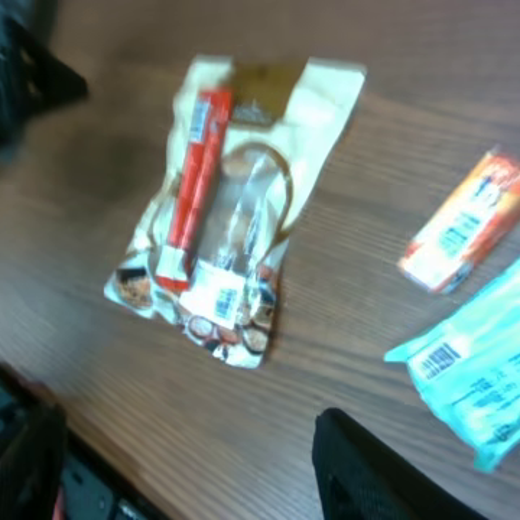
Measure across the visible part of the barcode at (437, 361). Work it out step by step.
Physical size ≈ 2.3 cm
Edge pixels: (421, 375), (453, 349)
Apparent size = sqrt((453 - 421)^2 + (375 - 349)^2) = 41 px
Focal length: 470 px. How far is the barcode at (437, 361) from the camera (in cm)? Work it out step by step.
Depth = focal length * physical size / apparent size = 470 * 2.3 / 41 = 26.4 cm
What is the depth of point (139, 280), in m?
0.400
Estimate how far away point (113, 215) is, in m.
0.464
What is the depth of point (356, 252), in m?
0.319
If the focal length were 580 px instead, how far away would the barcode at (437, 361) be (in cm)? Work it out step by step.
Depth = focal length * physical size / apparent size = 580 * 2.3 / 41 = 32.5 cm
